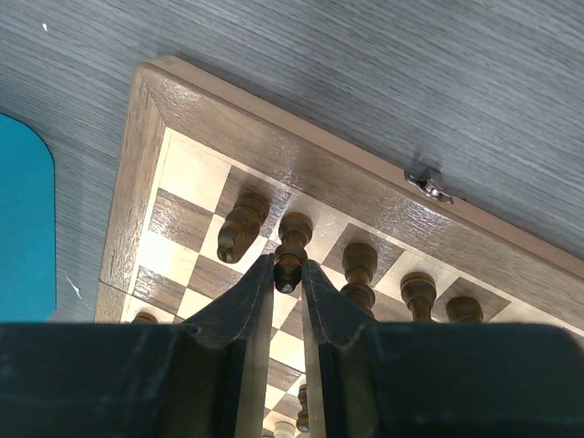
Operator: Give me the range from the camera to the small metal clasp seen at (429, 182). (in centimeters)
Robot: around 16.1 centimeters
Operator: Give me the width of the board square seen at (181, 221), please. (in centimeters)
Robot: around 3.0 centimeters
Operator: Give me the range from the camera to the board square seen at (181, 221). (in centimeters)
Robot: around 18.8 centimeters
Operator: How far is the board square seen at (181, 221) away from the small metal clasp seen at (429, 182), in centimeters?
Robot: around 12.5 centimeters
